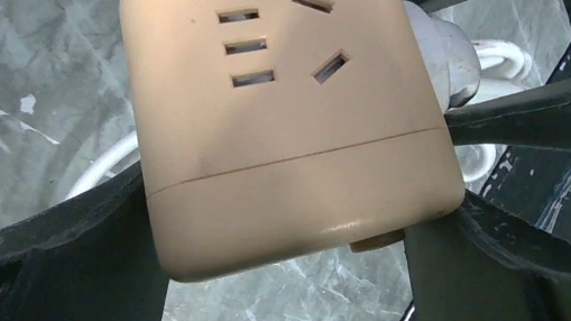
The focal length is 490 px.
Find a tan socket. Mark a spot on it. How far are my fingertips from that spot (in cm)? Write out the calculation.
Where the fingertips would meet: at (295, 156), depth ≈ 14.9 cm
Tan socket: at (297, 155), depth ≈ 8.3 cm
Ahead = object depth - fingertip depth = 8.3 - 14.9 = -6.6 cm
Right of the fingertips ≈ 0.3 cm
Down from the fingertips ≈ -0.8 cm
Total distance = √(ahead² + right² + down²) = √((-6.6)² + 0.3² + (-0.8)²) = 6.7 cm
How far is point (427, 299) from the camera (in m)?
0.109
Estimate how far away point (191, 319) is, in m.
0.259
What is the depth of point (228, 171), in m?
0.080
